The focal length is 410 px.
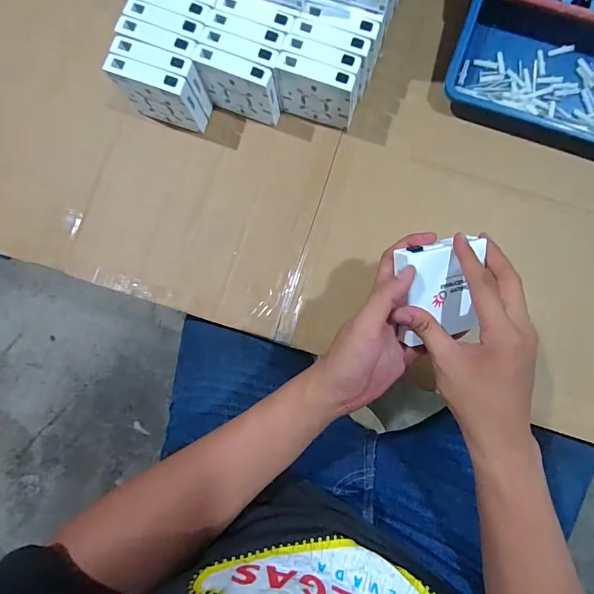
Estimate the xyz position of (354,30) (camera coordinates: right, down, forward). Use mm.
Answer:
(63, -286, 426)

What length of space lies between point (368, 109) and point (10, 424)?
1337 millimetres

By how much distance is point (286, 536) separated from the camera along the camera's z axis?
344 mm

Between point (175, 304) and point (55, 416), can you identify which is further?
point (55, 416)

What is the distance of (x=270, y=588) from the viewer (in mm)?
291

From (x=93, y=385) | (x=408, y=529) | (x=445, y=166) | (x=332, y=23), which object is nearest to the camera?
(x=408, y=529)

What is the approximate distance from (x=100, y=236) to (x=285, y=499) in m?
0.380

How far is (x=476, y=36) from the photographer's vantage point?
471 millimetres

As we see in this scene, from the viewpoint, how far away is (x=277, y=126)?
0.516 meters

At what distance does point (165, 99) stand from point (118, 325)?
91.0 cm

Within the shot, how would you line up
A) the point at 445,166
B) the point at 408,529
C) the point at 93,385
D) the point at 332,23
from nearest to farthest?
the point at 408,529 < the point at 332,23 < the point at 445,166 < the point at 93,385

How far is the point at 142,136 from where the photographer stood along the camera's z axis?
54.2 centimetres

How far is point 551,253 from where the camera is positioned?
48.3 cm

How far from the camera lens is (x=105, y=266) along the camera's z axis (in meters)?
0.525

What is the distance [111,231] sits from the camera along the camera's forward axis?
0.536 m

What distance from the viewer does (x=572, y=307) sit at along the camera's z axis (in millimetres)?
477

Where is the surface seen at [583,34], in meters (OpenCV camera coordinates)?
(0.343, -0.315, 0.447)

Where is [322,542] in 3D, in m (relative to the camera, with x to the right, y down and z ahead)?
(0.023, 0.200, 0.336)

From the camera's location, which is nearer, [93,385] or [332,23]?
[332,23]

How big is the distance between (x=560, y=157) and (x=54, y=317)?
1313mm

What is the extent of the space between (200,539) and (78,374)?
3.487 ft

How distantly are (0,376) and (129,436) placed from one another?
0.421 metres
